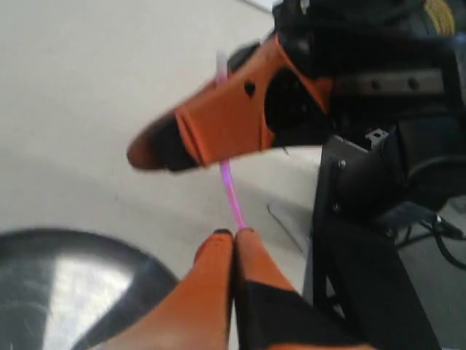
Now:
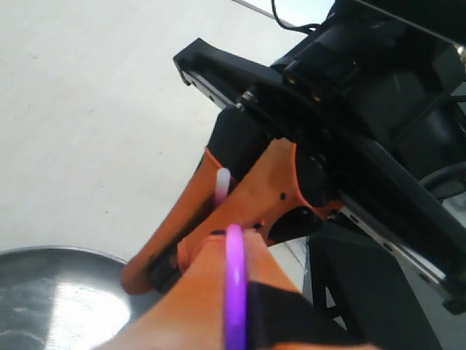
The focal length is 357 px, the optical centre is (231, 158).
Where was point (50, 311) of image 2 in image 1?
[57, 286]
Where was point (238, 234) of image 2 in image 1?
moved
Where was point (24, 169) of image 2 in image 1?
[34, 148]
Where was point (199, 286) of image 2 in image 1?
on the gripper
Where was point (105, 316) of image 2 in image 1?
[111, 293]
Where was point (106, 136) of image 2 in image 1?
[114, 119]
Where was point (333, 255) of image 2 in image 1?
[334, 244]
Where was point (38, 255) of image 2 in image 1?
[47, 231]
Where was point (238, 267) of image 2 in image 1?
moved
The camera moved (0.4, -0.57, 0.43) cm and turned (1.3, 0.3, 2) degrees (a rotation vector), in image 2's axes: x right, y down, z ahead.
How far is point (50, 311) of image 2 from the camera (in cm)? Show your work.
Same point in image 1: (57, 286)
Lens distortion: small
With the camera's turn undone = (57, 286) rotated by (-1.3, -0.3, -2) degrees = (58, 302)
Shift in y = 302 - 311 = -9 px, too small to triangulate
Estimated depth ~ 28.2 cm
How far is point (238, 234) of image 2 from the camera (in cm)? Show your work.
Same point in image 1: it moved, so can't triangulate
Estimated depth ~ 10.8 cm
